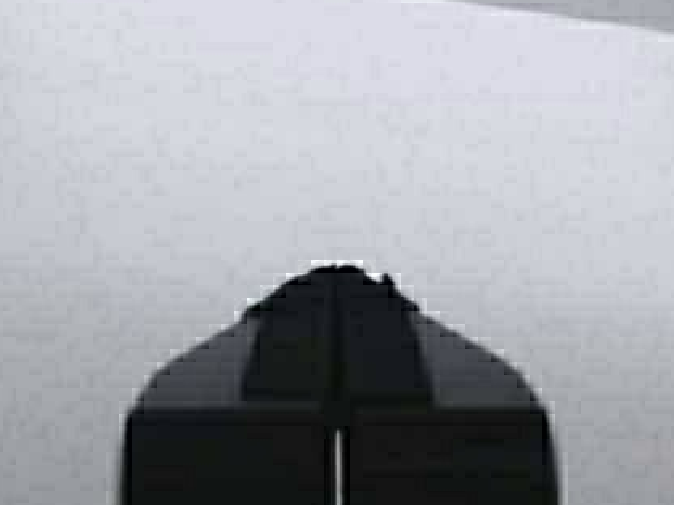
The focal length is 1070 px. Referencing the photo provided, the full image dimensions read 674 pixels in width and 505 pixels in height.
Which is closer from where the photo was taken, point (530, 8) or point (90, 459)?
point (90, 459)

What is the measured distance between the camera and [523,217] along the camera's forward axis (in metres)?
0.735

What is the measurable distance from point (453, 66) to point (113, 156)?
27.0cm

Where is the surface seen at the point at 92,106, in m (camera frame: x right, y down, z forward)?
(-0.162, -0.097, 0.713)

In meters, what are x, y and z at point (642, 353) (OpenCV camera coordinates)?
(0.198, 0.066, 0.689)

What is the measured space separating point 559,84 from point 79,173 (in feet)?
1.213

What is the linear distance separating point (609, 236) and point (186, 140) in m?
0.297

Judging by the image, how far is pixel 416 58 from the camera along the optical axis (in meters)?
0.803

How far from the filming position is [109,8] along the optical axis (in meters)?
0.769

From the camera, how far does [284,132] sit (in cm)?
73.5

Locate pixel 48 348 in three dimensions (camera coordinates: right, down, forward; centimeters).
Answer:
(-16.3, 5.4, 60.5)

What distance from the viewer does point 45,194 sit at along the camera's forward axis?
0.665 metres

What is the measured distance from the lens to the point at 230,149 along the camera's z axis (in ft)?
2.351

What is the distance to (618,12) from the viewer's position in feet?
2.772

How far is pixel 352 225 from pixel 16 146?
0.720 feet

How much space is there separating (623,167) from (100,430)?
424mm

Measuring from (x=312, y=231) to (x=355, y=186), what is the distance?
2.02 inches

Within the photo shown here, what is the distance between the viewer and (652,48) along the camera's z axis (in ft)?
2.834

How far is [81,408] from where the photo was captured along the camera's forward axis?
589mm

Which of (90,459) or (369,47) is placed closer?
(90,459)
